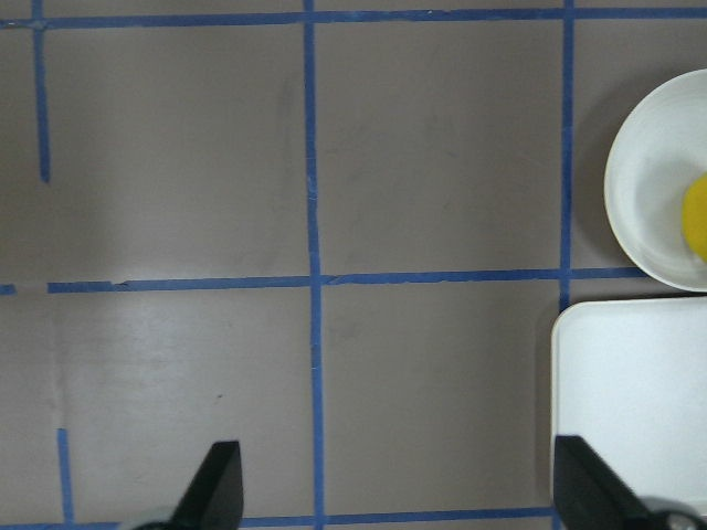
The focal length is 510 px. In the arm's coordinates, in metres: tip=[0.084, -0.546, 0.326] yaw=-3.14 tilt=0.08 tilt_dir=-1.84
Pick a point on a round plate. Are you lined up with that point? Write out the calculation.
Round plate: pixel (658, 149)
Spot straight below the gripper: (362, 315)
Gap right in the image ≈ 0.278 m
Gap up in the image ≈ 0.150 m
Image right, in the arm's axes = (cos(yaw), sin(yaw)) = (cos(-3.14), sin(-3.14)) = (-1.000, -0.002)
Image up, in the arm's axes = (-sin(yaw), cos(yaw)) = (0.002, -1.000)
Move = gap right × image right + gap up × image up = 0.278 × (-1.000, -0.002) + 0.150 × (0.002, -1.000) = (-0.278, -0.151) m
Target = tip + move = (0.084, -0.546) + (-0.278, -0.151) = (-0.194, -0.697) m
Distance to move = √((-0.278)² + (-0.151)²) = 0.316 m
Lined up (within 0.02 m)? 0.316 ≥ 0.02, so no
